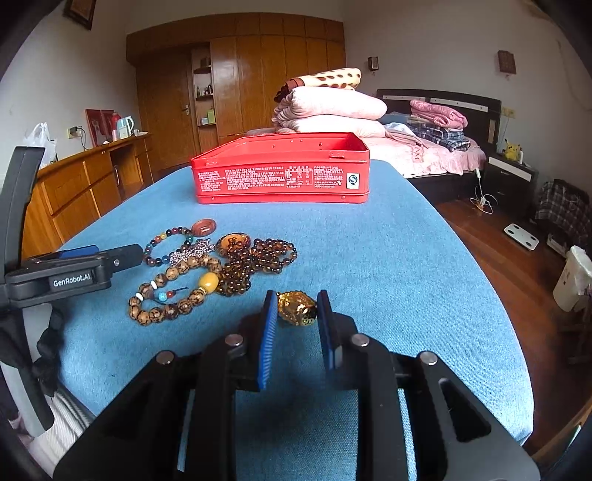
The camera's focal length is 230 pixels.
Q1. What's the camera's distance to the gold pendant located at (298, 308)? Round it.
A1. 12 centimetres.

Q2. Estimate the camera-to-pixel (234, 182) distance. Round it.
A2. 29 centimetres.

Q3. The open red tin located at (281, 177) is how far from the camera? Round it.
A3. 28 centimetres.

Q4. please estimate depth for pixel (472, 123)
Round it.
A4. 160 centimetres.

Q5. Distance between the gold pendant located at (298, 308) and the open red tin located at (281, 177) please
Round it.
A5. 20 centimetres.

